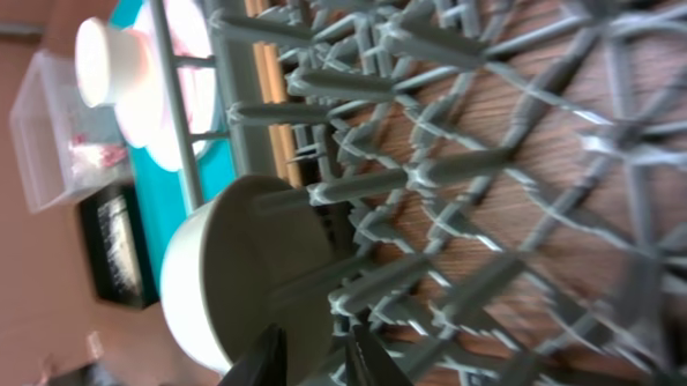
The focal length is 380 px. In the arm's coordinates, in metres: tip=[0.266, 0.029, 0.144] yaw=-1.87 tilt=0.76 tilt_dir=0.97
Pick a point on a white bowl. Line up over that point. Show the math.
White bowl: at (237, 278)
Where the gripper would land: (499, 228)
Offset right in the picture ≈ -0.086 m
Offset up in the picture ≈ -0.020 m
Picture right, in the arm's axes = (cos(yaw), sin(yaw)) = (cos(-1.87), sin(-1.87)) = (-0.295, -0.956)
Picture up, in the arm's axes = (-sin(yaw), cos(yaw)) = (0.956, -0.295)
Move = offset right * picture right + offset up * picture up = -0.086 * (-0.295, -0.956) + (-0.020) * (0.956, -0.295) = (0.006, 0.088) m
New position = tip + move = (0.266, 0.029) + (0.006, 0.088) = (0.272, 0.117) m
Length of the move = sqrt(0.006^2 + 0.088^2) = 0.088 m
Lined up before the move (within 0.02 m)? 0.088 >= 0.02, so no
